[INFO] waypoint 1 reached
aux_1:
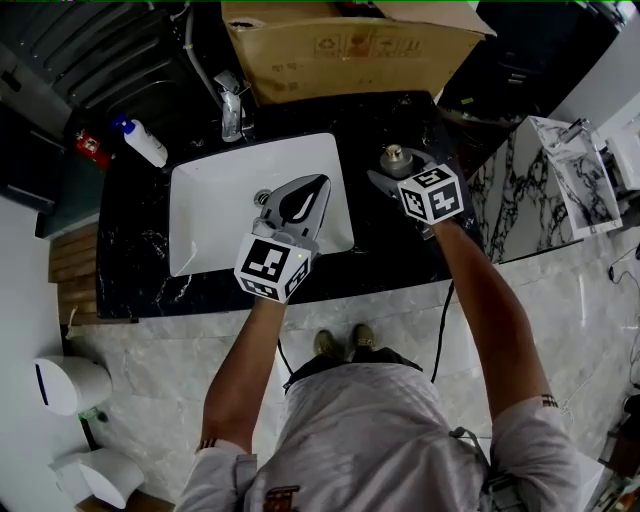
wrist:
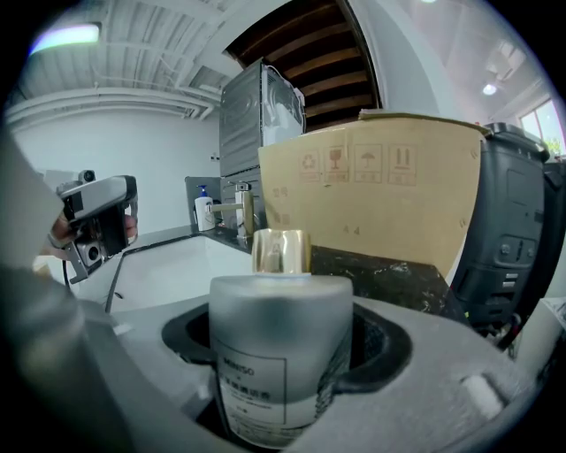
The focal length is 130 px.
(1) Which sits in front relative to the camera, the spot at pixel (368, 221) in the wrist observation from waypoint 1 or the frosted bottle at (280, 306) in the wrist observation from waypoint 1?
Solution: The frosted bottle at (280, 306) in the wrist observation from waypoint 1.
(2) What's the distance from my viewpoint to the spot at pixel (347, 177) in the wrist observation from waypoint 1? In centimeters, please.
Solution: 23.4 cm.
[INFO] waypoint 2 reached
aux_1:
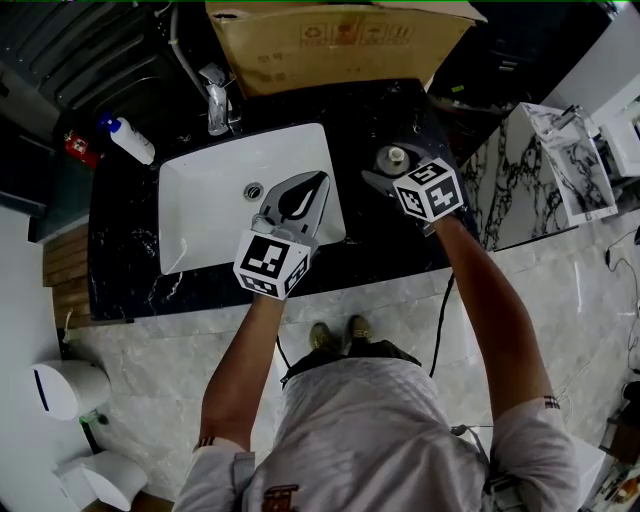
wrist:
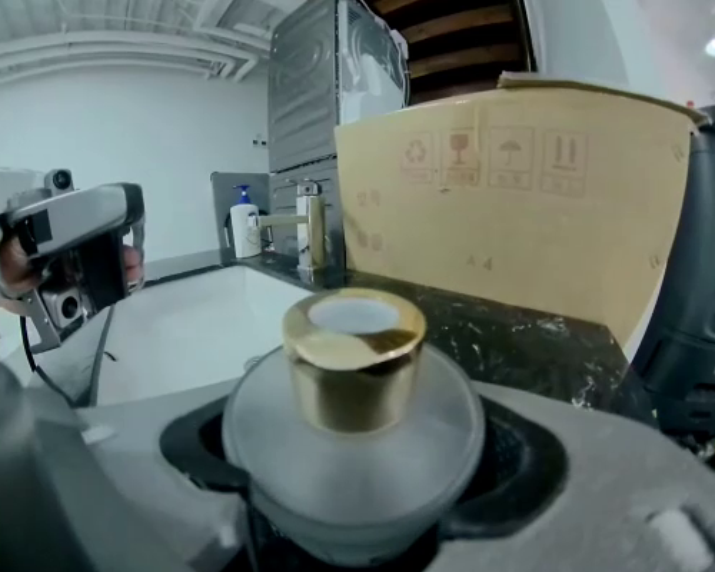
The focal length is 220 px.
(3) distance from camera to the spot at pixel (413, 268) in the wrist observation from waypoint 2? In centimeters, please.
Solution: 34.4 cm.
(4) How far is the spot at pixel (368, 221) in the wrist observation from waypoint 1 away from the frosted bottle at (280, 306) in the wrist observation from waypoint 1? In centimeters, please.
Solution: 24.7 cm.
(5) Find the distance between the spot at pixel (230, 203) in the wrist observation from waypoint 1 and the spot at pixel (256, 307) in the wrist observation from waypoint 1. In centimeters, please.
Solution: 102.3 cm.
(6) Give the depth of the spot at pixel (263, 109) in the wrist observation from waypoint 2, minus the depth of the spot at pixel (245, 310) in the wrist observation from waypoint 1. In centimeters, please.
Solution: 190.6 cm.
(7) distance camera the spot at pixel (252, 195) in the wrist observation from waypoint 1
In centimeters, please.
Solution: 41.1 cm.
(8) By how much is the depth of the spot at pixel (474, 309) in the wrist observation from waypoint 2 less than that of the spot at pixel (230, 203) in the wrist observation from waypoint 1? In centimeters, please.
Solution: 72.0 cm.
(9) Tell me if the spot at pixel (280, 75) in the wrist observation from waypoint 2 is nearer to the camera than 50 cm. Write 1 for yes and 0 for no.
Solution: 0
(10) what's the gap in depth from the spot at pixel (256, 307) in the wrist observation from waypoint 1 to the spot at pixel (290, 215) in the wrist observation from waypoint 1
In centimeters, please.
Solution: 29.4 cm.
